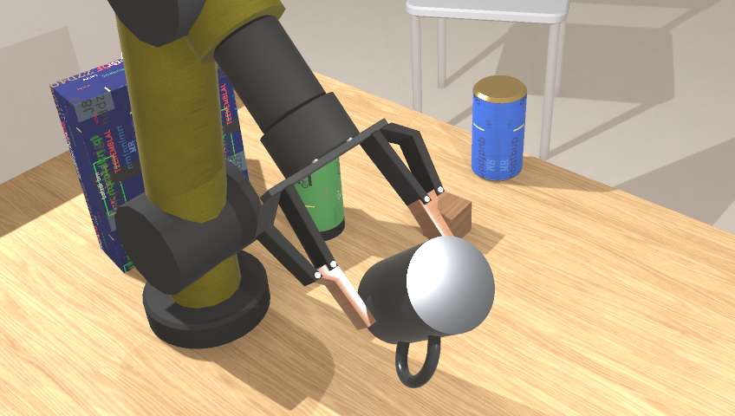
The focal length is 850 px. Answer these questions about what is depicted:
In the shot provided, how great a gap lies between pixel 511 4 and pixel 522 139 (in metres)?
1.323

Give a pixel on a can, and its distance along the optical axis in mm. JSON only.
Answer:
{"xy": [498, 127], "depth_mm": 1035}

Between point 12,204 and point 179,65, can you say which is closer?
point 179,65

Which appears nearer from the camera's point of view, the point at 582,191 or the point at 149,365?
the point at 149,365

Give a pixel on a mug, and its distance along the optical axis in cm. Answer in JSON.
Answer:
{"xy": [427, 299], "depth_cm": 60.6}

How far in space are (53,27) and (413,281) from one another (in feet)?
3.016

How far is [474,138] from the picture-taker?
3.508ft

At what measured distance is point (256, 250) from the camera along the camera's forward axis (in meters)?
1.001

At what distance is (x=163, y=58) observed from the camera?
2.246ft

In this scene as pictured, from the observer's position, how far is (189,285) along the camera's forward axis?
2.761ft

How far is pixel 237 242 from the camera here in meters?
0.848

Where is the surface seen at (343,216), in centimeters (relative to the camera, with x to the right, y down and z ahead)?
(-2.9, 1.0, 101.8)

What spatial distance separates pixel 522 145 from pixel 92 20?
72.0cm

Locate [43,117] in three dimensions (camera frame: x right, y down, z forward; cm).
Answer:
(-51.2, -14.3, 133.8)

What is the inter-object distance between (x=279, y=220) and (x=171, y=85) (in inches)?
14.46

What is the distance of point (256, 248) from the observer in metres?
1.005

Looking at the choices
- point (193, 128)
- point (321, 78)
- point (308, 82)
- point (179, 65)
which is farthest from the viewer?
point (321, 78)

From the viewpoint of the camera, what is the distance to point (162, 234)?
0.787 meters

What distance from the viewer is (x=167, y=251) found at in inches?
31.27
